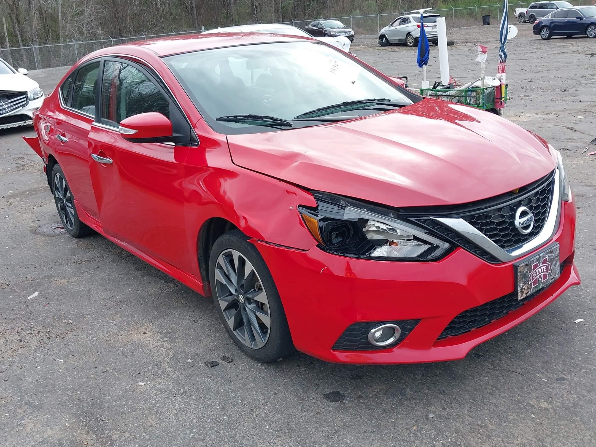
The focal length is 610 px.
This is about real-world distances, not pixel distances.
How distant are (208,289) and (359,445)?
142 centimetres

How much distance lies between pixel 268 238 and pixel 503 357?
1.42m

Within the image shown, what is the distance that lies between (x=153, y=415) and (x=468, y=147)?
2072 mm

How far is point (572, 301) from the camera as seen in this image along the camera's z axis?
3.77 meters

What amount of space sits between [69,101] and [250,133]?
2.60m

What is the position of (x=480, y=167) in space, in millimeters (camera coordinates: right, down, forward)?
(867, -266, 2897)

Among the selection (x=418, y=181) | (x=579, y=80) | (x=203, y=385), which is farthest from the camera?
(x=579, y=80)

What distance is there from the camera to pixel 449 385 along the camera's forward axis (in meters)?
3.03

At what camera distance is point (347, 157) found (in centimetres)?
296

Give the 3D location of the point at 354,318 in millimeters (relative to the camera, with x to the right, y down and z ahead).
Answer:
(251, 425, 2699)

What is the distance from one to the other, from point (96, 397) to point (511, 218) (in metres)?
2.29

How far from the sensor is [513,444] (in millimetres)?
2567

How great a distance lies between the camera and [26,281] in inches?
191

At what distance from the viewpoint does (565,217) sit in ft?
10.4

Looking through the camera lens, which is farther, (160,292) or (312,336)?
(160,292)

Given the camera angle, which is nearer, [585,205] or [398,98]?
[398,98]

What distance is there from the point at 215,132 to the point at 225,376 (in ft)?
4.44

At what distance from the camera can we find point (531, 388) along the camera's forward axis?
2934mm

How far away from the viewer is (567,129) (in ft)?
29.2

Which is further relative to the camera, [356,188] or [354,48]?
[354,48]

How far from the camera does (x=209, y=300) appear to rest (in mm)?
4255

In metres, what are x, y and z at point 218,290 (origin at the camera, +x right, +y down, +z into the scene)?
(-0.46, 0.39, 3.48)

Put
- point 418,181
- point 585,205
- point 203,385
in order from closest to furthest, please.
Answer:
point 418,181, point 203,385, point 585,205
